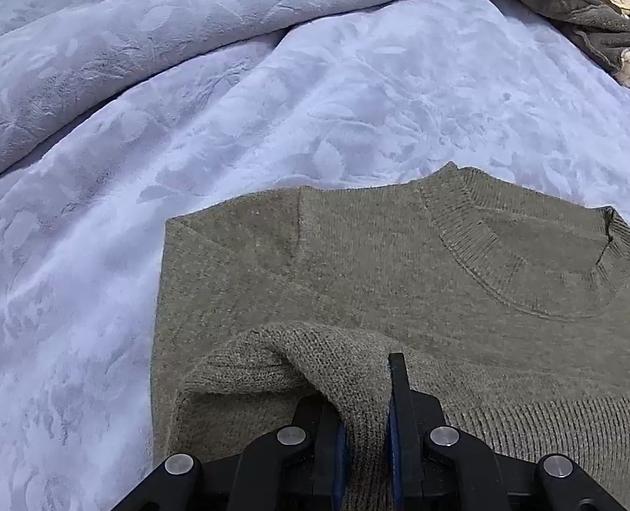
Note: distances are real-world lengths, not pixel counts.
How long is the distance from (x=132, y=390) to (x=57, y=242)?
4.71 inches

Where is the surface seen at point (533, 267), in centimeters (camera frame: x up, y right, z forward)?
(-0.7, 13.6, 19.9)

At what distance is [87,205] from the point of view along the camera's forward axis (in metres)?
0.224

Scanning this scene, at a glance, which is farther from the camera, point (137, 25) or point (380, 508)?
point (137, 25)

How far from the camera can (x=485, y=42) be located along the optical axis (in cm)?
30.7

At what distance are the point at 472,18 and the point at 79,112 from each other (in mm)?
417

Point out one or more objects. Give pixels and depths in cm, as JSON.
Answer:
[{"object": "lavender blanket", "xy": [187, 104], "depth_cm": 26.1}, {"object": "olive-brown knit sweater", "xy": [484, 291], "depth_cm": 19.2}]

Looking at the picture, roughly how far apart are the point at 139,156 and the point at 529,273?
278 mm

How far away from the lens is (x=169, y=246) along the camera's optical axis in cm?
18.8

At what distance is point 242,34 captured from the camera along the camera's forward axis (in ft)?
0.928

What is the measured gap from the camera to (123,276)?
0.198 meters

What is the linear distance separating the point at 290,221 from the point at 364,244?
0.044 meters

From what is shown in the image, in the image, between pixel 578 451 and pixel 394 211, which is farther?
pixel 394 211

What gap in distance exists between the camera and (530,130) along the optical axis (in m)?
0.246

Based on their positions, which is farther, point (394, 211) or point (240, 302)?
point (394, 211)

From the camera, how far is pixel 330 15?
1.060 ft

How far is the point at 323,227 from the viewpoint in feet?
0.670

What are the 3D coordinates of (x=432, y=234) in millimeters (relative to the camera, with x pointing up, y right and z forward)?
(13, 68, 206)
